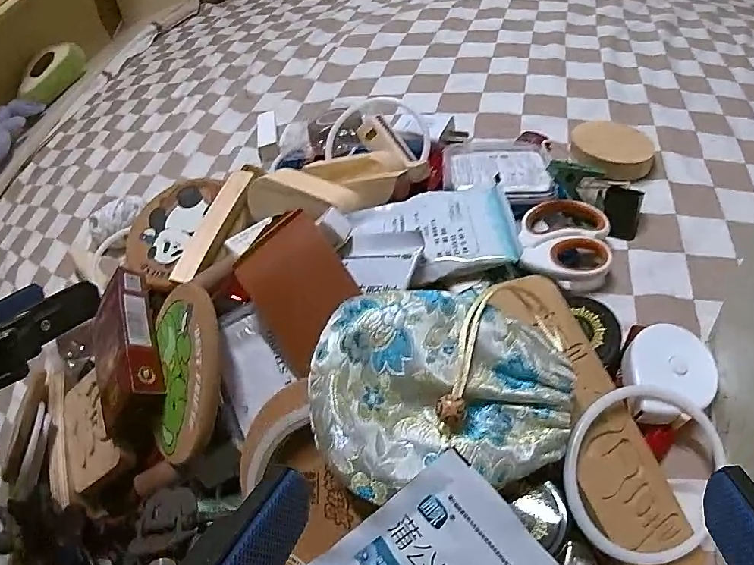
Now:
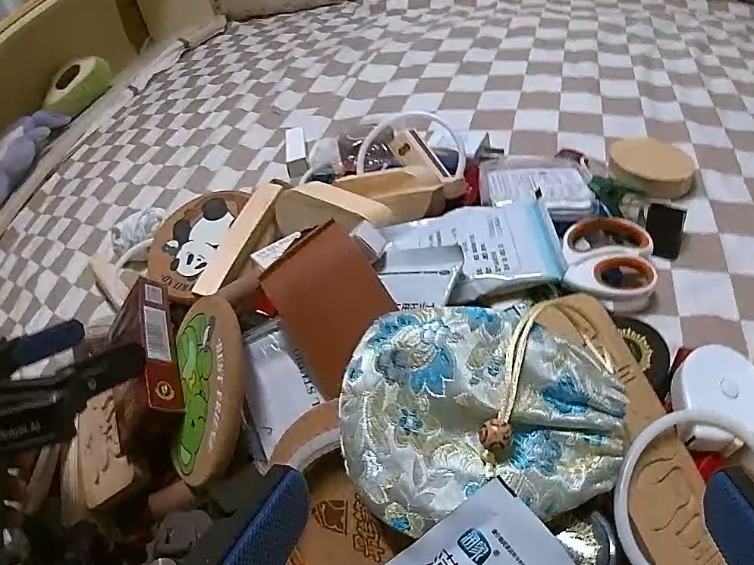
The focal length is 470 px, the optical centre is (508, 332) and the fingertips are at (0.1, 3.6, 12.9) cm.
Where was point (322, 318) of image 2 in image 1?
[291, 303]
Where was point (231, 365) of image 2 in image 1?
[209, 348]
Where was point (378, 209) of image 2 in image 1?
[345, 194]
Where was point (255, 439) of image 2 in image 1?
[232, 418]
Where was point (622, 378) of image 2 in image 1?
[571, 356]
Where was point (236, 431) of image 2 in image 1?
[214, 410]
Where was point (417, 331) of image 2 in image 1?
[378, 314]
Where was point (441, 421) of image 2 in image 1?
[401, 397]
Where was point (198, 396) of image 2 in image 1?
[178, 379]
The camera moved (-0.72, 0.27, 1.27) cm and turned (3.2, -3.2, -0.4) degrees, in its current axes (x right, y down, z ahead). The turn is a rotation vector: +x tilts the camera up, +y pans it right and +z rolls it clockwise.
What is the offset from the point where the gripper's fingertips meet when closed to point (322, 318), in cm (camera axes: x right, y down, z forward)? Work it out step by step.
In image 1: (291, 303)
Lens distortion: too large to triangulate
Estimated depth ≈ 16.5 cm
Right of the camera ≈ -6.9 cm
Down from the camera ≈ -0.5 cm
From the fingertips = (right, down, depth) - fingertips = (-6.9, -0.5, 16.5) - (0.1, 3.6, 12.9) = (-7.0, -4.1, 3.6) cm
Would closing now pinch that exact spot? no
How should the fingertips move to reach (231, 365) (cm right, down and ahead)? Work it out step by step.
In image 1: (209, 348)
Lens distortion: too large to triangulate
Estimated depth ≈ 16.5 cm
Right of the camera ≈ -11.1 cm
Down from the camera ≈ 1.3 cm
From the fingertips = (right, down, depth) - fingertips = (-11.1, 1.3, 16.5) - (0.1, 3.6, 12.9) = (-11.2, -2.3, 3.6) cm
Would closing now pinch that exact spot? no
